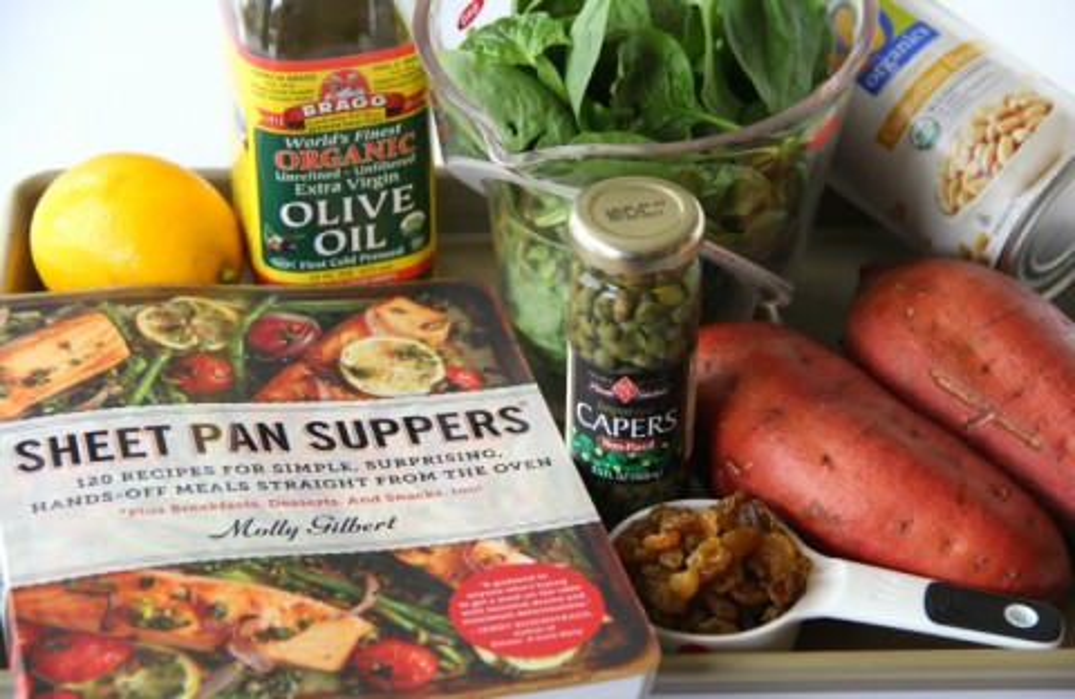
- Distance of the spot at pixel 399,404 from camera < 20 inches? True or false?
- False.
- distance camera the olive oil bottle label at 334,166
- 37.8 inches, roughly.
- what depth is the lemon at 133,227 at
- Depth: 37.7 inches.
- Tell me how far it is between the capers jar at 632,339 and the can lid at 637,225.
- My estimate is 1.6 inches.
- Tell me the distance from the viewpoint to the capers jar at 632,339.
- About 34.1 inches from the camera.
